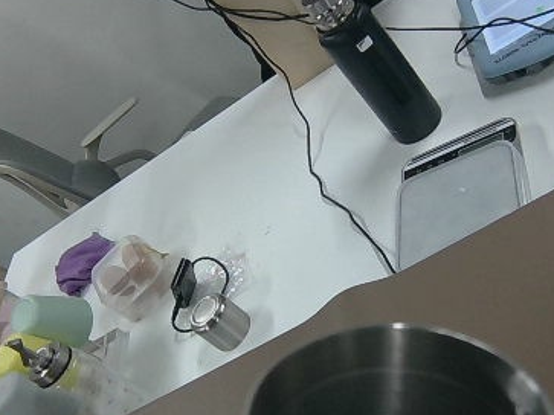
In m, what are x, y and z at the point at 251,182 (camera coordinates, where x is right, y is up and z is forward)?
(-0.039, 0.039, 1.103)

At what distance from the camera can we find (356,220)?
87.8 cm

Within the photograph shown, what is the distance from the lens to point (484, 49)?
88.0cm

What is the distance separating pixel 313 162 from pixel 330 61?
22.5cm

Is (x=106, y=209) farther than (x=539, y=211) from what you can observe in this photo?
Yes

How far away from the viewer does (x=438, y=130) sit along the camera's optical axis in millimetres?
889

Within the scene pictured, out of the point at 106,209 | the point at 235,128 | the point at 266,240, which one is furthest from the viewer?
the point at 106,209

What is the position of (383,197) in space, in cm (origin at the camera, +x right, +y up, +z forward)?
(13.2, 1.2, 87.4)

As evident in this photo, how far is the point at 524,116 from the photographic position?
31.64 inches

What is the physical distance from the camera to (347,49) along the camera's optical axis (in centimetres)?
81.0

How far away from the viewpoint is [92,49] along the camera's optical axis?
2.55m

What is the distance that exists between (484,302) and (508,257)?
0.04 m

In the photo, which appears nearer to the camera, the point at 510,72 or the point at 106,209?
the point at 510,72

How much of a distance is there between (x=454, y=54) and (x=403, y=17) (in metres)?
0.18

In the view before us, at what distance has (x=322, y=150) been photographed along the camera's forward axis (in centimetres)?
103.0

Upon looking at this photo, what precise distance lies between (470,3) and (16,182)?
44.78 inches

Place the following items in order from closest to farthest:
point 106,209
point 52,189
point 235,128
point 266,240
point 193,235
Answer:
1. point 266,240
2. point 193,235
3. point 235,128
4. point 106,209
5. point 52,189

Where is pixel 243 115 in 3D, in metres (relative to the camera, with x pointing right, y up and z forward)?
(-0.058, 0.162, 1.261)

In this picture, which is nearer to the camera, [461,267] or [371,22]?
[461,267]

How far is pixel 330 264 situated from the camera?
2.823 ft

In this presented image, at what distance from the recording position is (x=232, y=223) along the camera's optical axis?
1.06 m

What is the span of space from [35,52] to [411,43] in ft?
6.02

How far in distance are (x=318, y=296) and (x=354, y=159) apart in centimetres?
22.1
